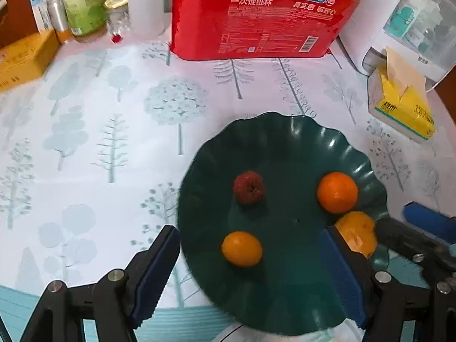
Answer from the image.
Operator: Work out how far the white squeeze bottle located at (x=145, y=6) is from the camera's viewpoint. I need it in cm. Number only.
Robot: 27.0
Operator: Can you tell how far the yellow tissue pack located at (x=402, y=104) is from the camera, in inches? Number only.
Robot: 11.8
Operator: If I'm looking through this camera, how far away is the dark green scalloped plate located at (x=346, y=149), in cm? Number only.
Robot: 26.8
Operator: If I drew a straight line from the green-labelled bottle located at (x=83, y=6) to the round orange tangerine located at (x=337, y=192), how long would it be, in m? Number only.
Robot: 0.466
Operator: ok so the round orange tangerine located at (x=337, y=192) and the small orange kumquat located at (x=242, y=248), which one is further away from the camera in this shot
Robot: round orange tangerine
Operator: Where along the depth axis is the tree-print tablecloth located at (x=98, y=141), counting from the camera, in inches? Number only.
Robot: 9.2
